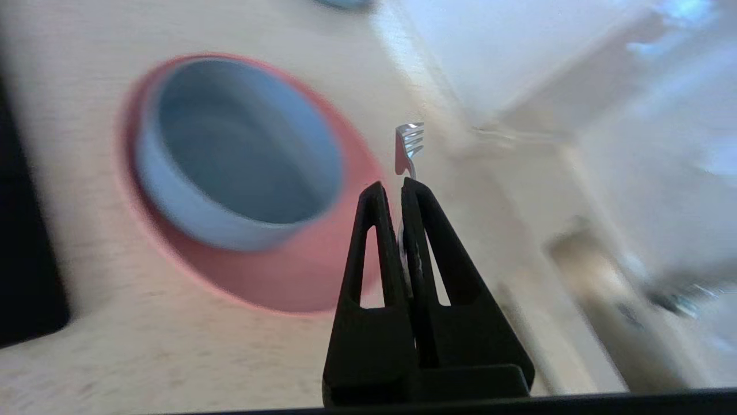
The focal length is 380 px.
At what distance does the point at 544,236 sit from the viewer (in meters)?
0.58

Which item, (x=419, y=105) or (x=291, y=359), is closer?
(x=291, y=359)

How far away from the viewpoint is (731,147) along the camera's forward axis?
31.07 inches

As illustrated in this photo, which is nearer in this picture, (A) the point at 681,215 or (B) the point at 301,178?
(B) the point at 301,178

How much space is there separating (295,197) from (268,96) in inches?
2.81

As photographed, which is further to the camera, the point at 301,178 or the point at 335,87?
the point at 335,87

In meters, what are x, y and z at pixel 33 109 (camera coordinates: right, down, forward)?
(-0.186, -0.059, 0.209)

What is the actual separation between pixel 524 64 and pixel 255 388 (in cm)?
43.4

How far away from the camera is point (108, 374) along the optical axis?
0.573ft

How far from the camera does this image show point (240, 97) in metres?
0.25

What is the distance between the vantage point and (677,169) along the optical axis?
85.5cm

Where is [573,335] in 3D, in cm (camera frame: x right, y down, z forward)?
(27.1, 15.9, 48.7)

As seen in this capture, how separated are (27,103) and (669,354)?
3.587ft

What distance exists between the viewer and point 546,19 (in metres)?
0.42

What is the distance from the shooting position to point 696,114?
32.17 inches

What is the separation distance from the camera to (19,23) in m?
0.23

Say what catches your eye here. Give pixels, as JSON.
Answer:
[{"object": "slim metal fork", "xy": [409, 144]}]

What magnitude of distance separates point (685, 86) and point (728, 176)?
0.701 feet
